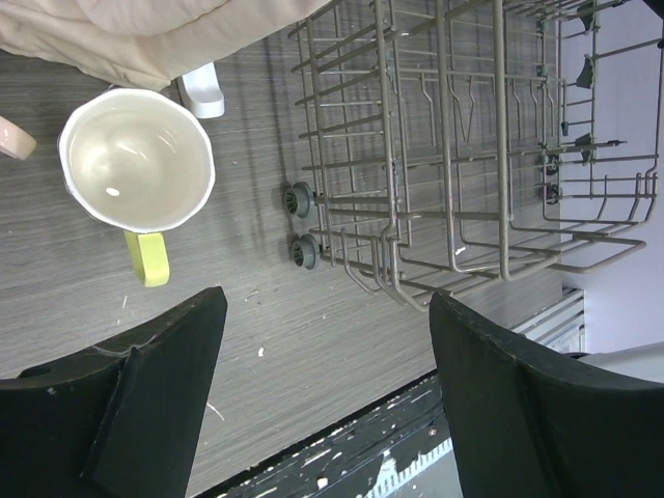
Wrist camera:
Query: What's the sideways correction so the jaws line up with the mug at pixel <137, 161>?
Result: 15.1 centimetres to the left
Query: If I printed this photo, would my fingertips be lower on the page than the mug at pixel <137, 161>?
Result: yes
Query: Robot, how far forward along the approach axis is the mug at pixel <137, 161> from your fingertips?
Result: 17.3 centimetres
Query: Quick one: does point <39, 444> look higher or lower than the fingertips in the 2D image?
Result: lower
